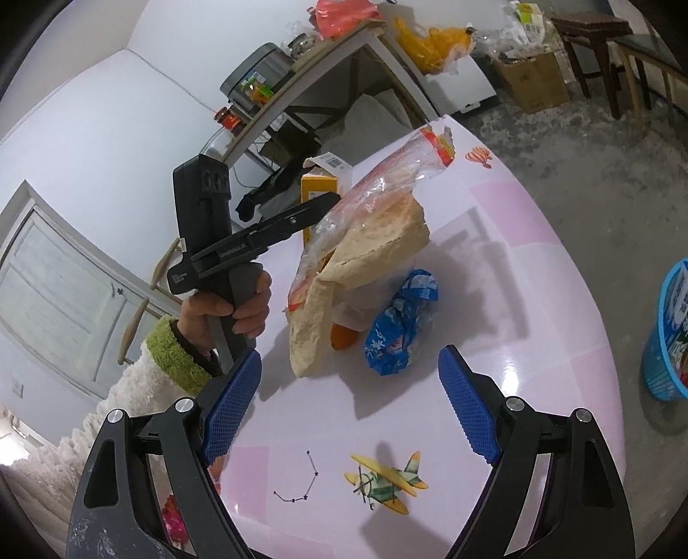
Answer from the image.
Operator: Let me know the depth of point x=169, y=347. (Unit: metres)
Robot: 0.241 metres
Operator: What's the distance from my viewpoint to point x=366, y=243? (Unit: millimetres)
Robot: 131 millimetres
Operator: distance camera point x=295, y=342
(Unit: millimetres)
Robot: 156 millimetres
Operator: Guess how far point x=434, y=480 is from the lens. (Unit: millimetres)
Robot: 134 millimetres
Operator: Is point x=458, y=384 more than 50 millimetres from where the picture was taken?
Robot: yes
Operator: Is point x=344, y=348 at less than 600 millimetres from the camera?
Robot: yes
